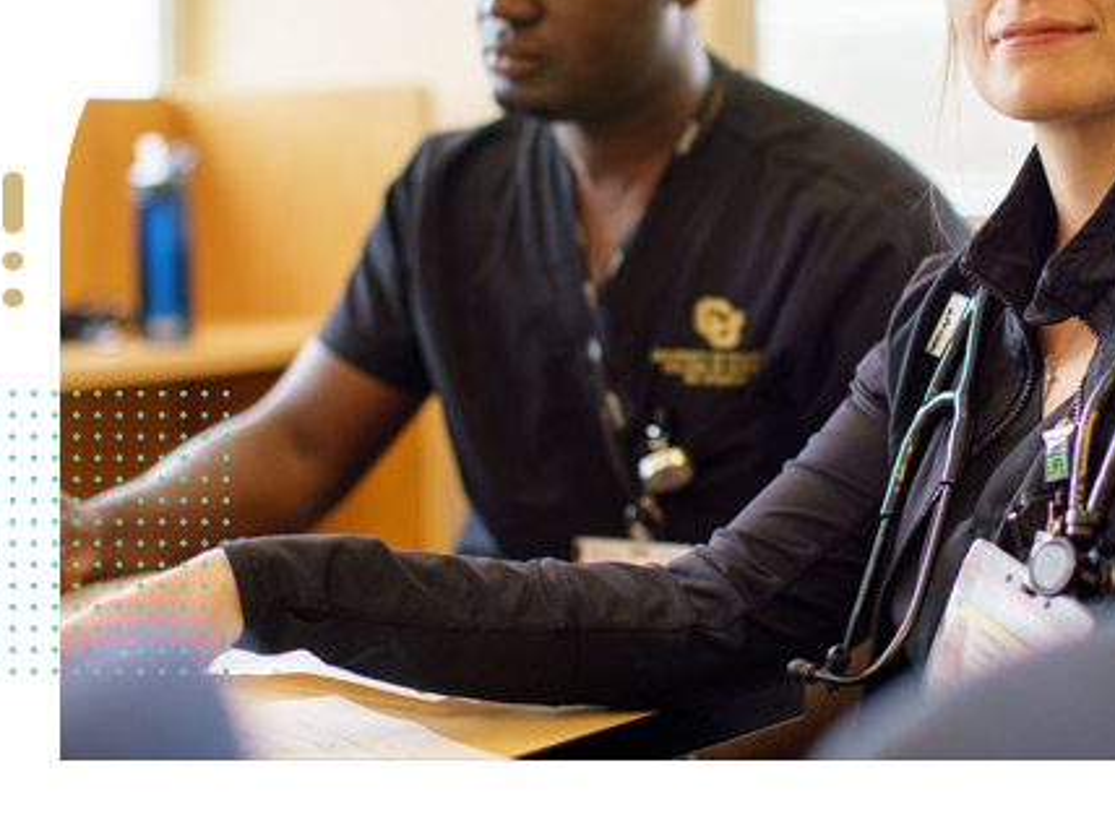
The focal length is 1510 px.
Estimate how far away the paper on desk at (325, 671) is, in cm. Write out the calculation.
Edge pixels: (211, 668), (446, 696)
Real span ≈ 14.4 cm
Span in pixels = √((446 - 211)² + (696 - 668)²) = 237 px
Depth = focal length × real span / span in pixels = 1510 × 14.4 / 237 = 91.7 cm
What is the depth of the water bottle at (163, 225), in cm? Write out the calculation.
Edge pixels: (164, 135), (159, 342)
Real span ≈ 25.9 cm
Span in pixels = √((164 - 159)² + (342 - 135)²) = 207 px
Depth = focal length × real span / span in pixels = 1510 × 25.9 / 207 = 188.9 cm
